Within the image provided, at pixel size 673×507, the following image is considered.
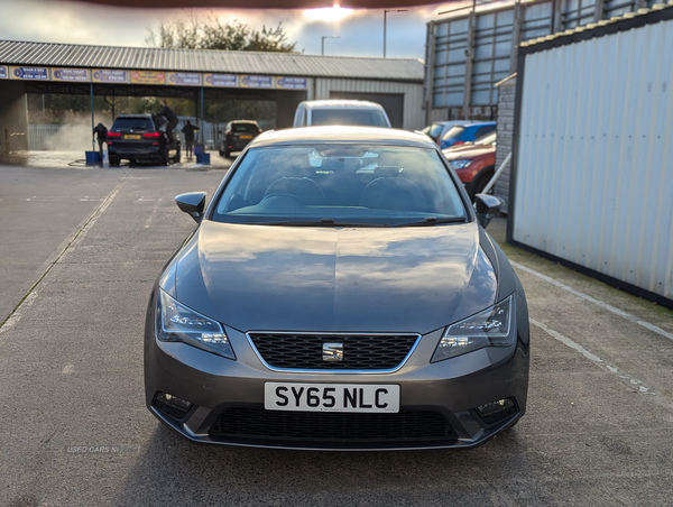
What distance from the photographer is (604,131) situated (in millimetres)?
7488

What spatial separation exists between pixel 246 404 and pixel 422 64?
4073cm

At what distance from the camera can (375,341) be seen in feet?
9.64

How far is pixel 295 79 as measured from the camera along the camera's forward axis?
3581 centimetres

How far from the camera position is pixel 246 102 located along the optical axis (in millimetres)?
64688

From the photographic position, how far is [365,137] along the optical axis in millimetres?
4914

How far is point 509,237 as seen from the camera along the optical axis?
10.0m

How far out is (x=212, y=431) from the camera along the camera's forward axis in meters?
3.03

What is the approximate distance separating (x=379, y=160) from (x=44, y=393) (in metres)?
2.46

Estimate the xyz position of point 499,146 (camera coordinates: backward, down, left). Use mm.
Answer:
(-13148, -1939, -2954)

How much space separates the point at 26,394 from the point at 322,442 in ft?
6.99

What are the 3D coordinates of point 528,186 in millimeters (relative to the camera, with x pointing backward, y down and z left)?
(-9359, -860, -2478)

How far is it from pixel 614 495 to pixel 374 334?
125cm

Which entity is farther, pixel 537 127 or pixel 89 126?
pixel 89 126

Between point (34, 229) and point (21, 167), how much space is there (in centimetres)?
1411

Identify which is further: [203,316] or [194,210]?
[194,210]

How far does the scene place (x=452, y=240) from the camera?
3.80 m

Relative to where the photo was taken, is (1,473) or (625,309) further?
(625,309)

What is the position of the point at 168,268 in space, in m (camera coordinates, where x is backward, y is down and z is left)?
(-3.62, 0.08, 0.84)

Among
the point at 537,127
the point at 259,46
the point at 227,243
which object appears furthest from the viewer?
the point at 259,46

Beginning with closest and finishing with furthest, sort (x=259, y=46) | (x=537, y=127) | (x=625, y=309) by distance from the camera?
(x=625, y=309)
(x=537, y=127)
(x=259, y=46)

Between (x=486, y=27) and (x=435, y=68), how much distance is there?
433cm

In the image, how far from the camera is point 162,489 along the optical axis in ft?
10.1
